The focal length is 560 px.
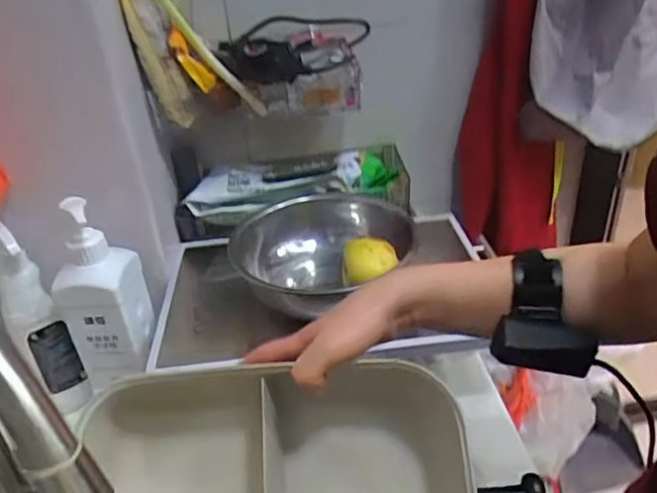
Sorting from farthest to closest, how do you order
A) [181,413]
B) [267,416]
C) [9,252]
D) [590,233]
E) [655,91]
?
[590,233] > [655,91] > [9,252] > [181,413] > [267,416]

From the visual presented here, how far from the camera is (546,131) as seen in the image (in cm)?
84.6

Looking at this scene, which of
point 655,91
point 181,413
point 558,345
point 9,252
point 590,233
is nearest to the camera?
point 558,345

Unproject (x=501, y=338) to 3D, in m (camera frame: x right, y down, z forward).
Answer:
(0.123, 0.065, 0.400)

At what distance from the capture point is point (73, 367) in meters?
0.698

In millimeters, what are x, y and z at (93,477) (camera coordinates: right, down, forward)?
(-119, 117, 283)

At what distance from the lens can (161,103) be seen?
2.363 feet

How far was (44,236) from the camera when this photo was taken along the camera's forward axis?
71.4 cm

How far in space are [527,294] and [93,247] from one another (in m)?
0.449

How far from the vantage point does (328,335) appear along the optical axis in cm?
41.0

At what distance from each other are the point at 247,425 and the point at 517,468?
1.107ft

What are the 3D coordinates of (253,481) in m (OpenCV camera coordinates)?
(-0.069, 0.216, 0.513)

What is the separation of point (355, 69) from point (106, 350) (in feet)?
1.565

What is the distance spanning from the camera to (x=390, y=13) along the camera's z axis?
753 mm

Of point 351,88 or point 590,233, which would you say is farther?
point 590,233

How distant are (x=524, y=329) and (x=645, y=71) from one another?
61.9 centimetres

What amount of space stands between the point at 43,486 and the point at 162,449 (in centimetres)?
25.3

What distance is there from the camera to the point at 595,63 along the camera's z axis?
2.492 feet

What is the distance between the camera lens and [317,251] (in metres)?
0.759

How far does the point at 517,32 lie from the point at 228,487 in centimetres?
67.9

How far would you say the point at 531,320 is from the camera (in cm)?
41.6

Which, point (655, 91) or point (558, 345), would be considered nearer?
point (558, 345)

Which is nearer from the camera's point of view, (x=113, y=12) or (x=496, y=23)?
(x=113, y=12)
